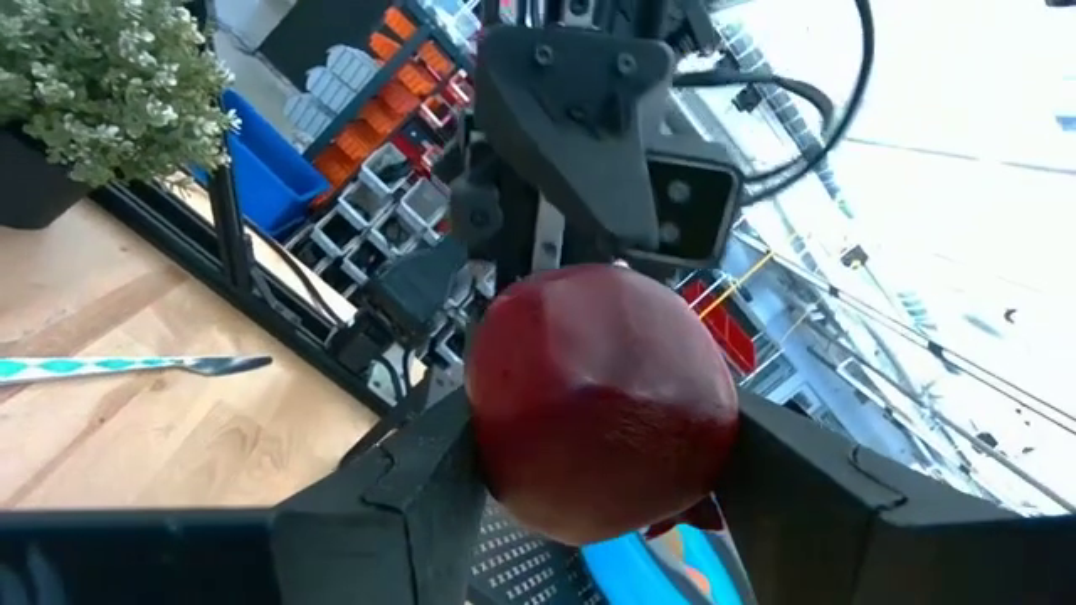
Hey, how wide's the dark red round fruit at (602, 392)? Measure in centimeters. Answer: 4.1 centimeters
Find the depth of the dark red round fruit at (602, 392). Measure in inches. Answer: 3.0 inches
